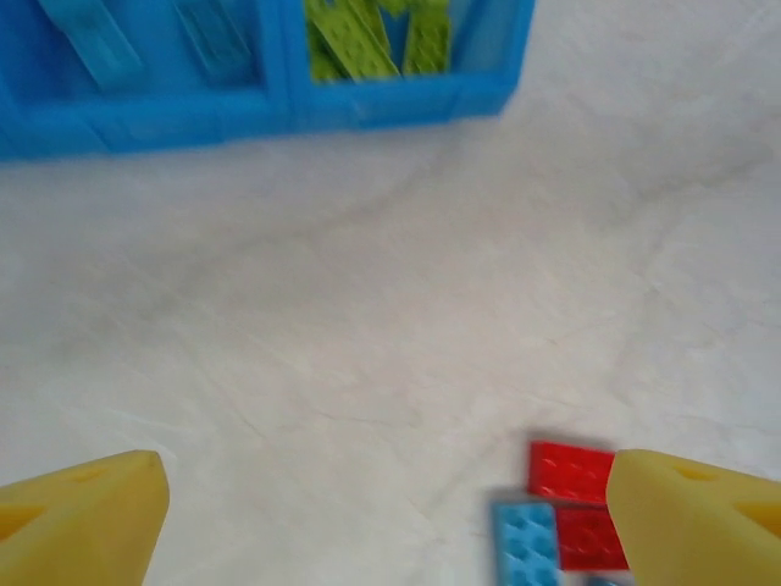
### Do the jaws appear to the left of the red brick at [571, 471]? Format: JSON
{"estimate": true}

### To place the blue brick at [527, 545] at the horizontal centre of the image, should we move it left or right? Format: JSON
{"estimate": "left"}

